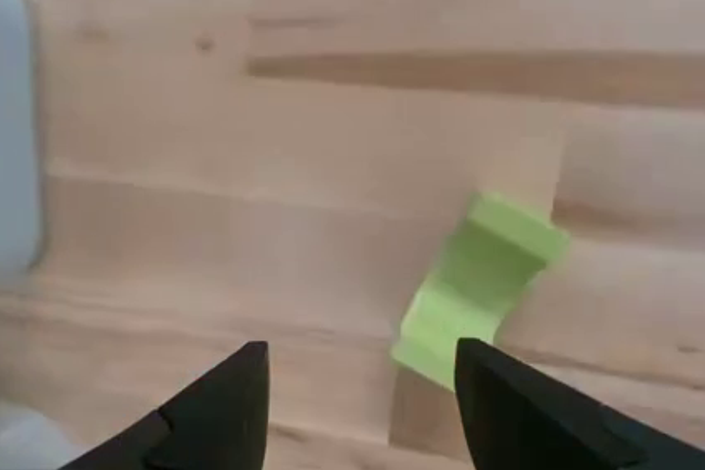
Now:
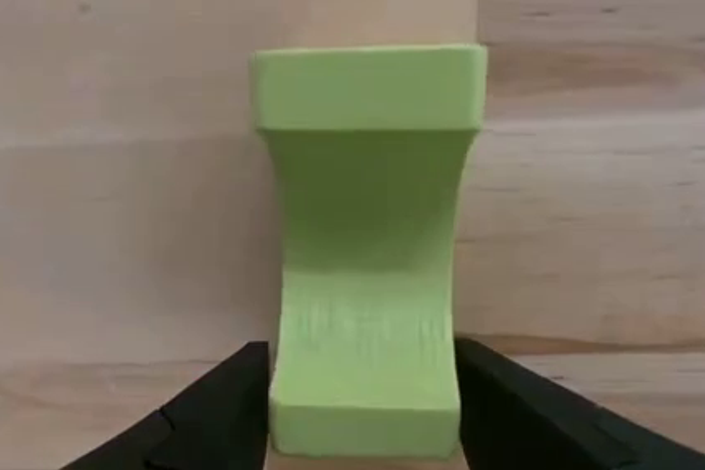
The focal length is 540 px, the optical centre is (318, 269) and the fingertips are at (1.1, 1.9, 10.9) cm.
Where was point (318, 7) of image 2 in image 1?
[488, 167]
